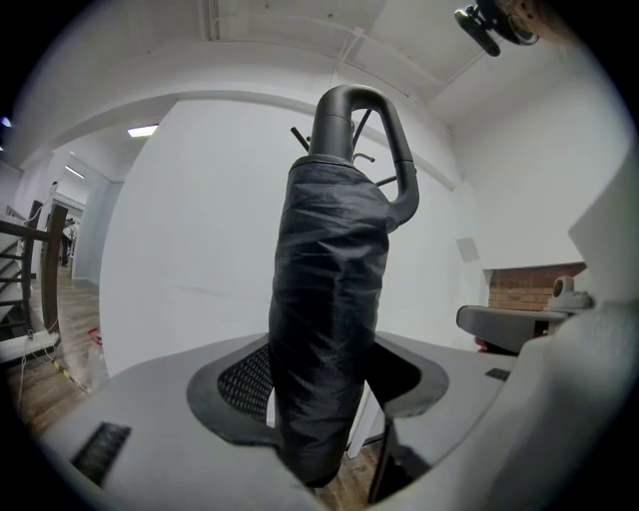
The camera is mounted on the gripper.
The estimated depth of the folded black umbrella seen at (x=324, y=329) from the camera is 3 in.
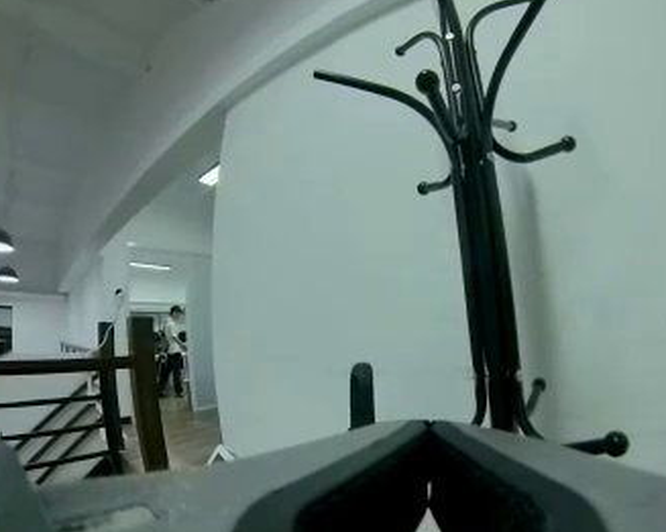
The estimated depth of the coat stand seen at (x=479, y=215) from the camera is 12 in.
